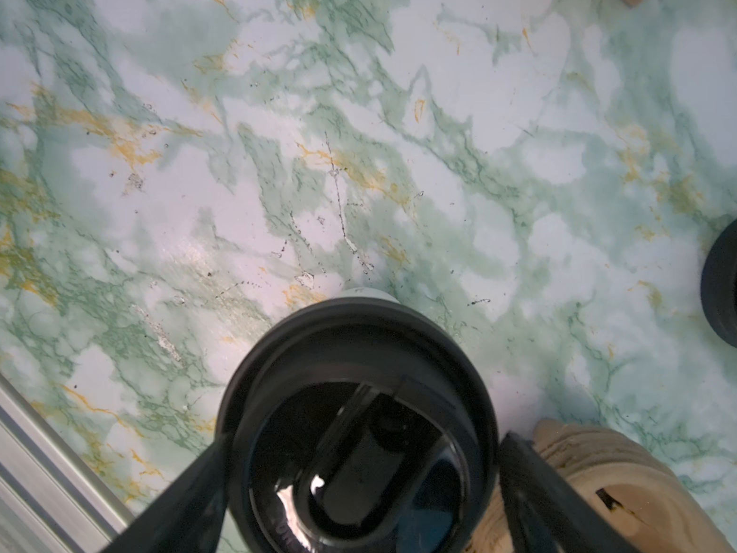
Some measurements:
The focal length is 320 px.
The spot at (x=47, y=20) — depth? The z-distance from the camera to the spot at (x=47, y=20) is 7.1 inches.
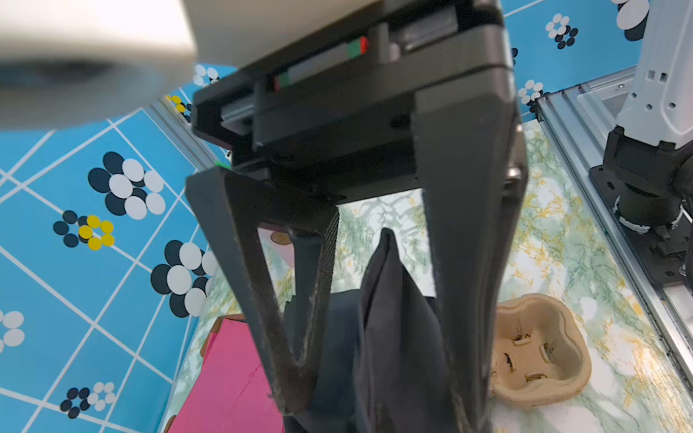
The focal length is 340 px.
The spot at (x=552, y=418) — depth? The z-distance from the camera to the spot at (x=552, y=418) is 13.7 inches.
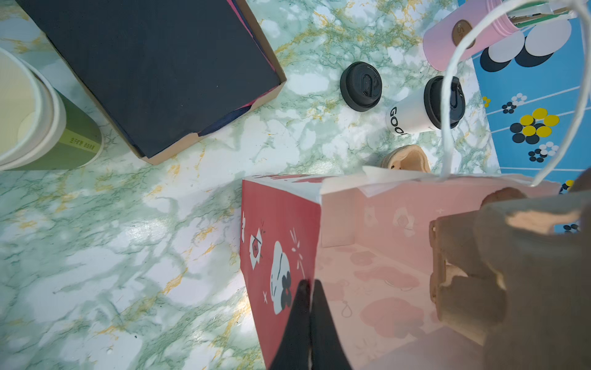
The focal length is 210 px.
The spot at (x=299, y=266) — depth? The z-distance from the camera to the spot at (x=299, y=266) is 3.8 inches.
